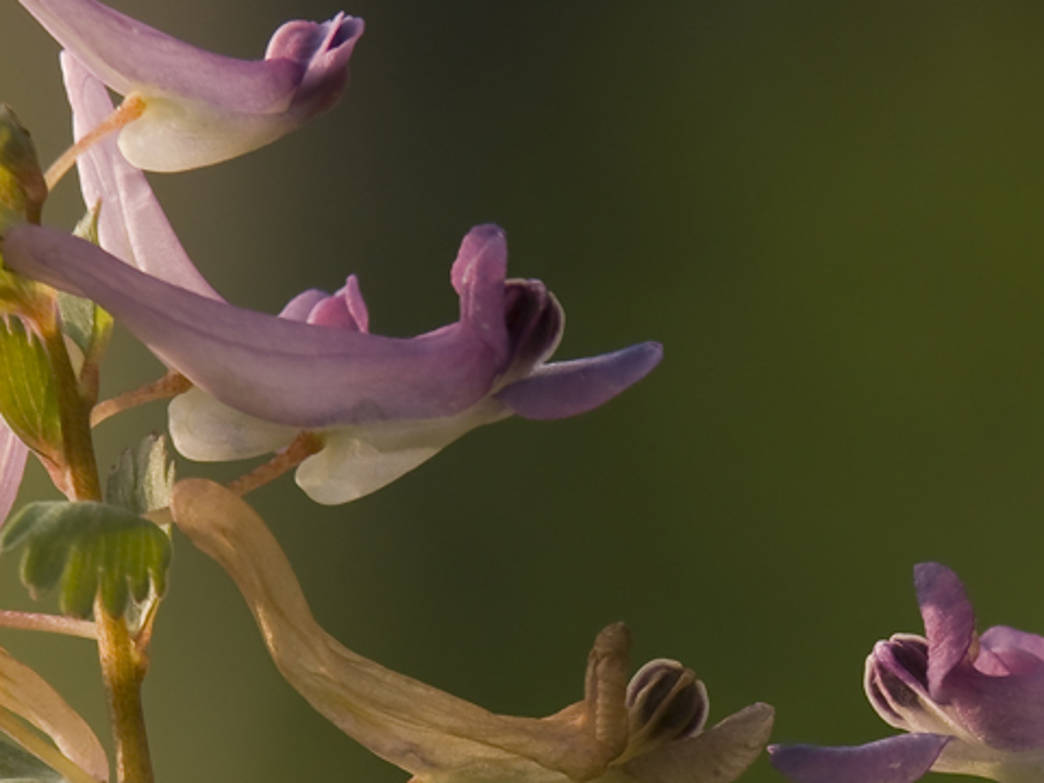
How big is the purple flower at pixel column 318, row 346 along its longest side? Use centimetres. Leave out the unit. 2.1
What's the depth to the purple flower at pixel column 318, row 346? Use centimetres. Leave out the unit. 9.2
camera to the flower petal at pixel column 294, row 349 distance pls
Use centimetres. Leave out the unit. 9.1
